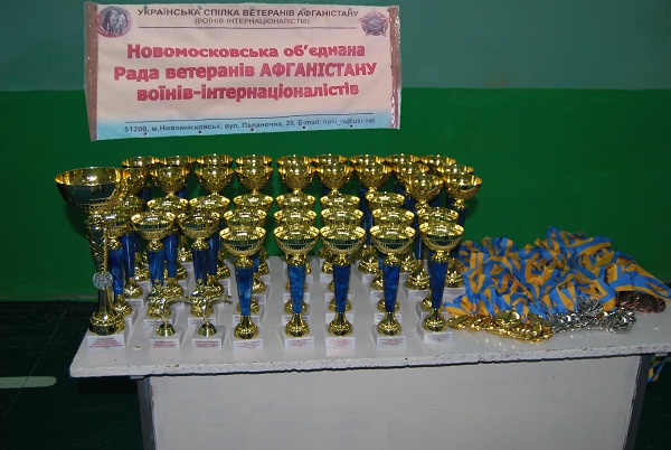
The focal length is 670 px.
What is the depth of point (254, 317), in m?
1.441
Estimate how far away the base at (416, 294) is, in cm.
179.9
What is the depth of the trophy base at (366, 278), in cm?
167.7
